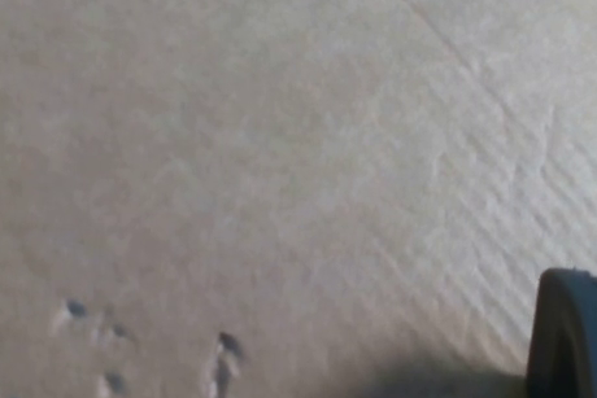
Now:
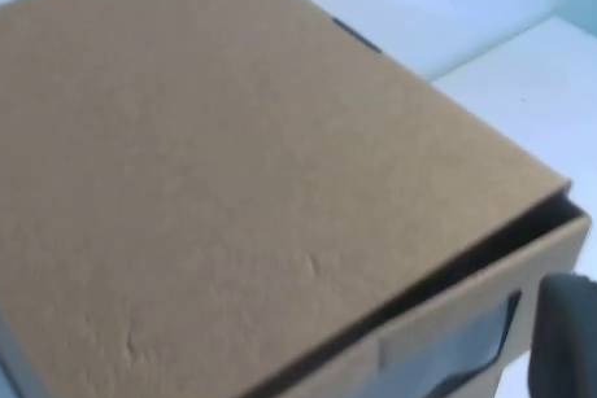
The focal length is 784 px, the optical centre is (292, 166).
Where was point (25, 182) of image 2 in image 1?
out of view
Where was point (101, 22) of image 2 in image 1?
out of view
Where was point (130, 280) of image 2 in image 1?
[222, 171]
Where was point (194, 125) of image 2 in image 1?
out of view
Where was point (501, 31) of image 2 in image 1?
out of view
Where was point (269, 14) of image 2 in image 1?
out of view
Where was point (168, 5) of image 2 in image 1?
out of view
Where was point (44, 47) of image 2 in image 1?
out of view
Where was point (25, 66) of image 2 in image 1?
out of view
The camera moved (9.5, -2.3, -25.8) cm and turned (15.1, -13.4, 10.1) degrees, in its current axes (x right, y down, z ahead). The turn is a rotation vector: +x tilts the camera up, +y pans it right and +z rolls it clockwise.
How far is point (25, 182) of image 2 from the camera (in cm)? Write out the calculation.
Match in image 1: out of view, so can't triangulate
Depth by eye ≈ 41.8 cm
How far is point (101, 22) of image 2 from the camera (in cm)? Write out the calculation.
Match in image 1: out of view, so can't triangulate
Depth by eye ≈ 52.8 cm
